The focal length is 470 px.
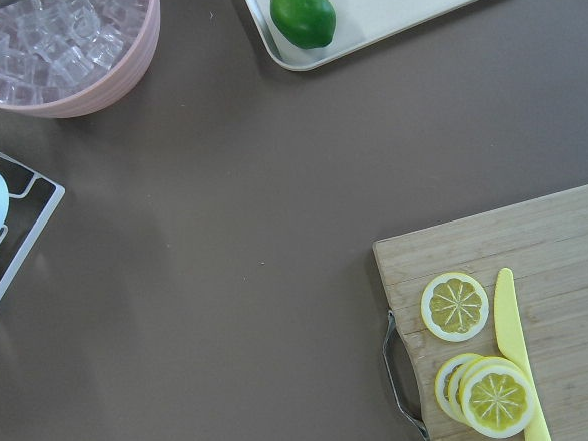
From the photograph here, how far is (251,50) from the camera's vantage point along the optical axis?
0.466 m

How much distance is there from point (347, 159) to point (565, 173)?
7.97 inches

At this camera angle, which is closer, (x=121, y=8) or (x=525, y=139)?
(x=121, y=8)

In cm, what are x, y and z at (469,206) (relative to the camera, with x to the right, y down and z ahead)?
(16.3, -1.3, 43.4)

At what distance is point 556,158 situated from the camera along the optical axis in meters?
0.438

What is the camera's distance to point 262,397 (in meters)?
0.416

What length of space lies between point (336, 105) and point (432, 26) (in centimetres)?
12.4

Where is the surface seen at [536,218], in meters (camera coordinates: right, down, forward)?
(0.215, -0.001, 0.415)

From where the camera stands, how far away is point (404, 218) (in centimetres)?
43.5

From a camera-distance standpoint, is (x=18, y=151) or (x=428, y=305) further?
(x=18, y=151)

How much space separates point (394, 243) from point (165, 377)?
24.0cm

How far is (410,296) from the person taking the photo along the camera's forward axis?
16.02 inches

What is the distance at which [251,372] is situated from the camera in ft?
1.376

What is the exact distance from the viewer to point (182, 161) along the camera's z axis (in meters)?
0.452

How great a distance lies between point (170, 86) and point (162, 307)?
216 millimetres

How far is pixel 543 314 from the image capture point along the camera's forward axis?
0.401m

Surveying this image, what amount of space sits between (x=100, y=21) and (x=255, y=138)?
0.169 meters

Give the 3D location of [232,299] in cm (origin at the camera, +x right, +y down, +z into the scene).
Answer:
(-5.7, 7.3, 43.0)

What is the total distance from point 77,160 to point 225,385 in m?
0.259

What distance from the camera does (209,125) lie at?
17.97 inches
